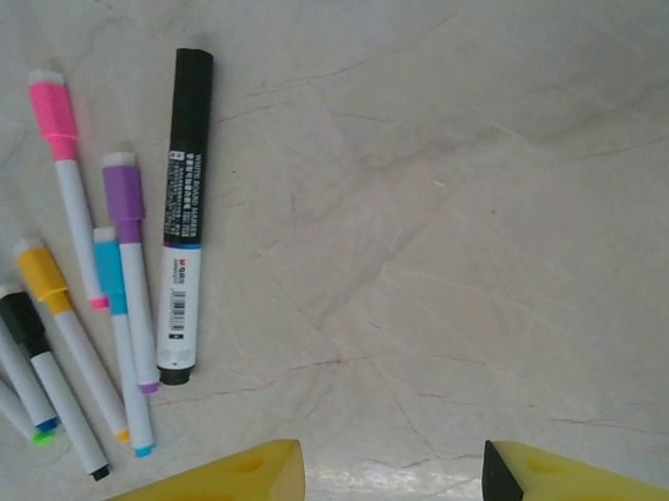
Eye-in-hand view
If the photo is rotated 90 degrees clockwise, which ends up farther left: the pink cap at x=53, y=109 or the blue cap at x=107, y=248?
the blue cap
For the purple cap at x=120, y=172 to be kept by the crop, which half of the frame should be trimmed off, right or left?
right
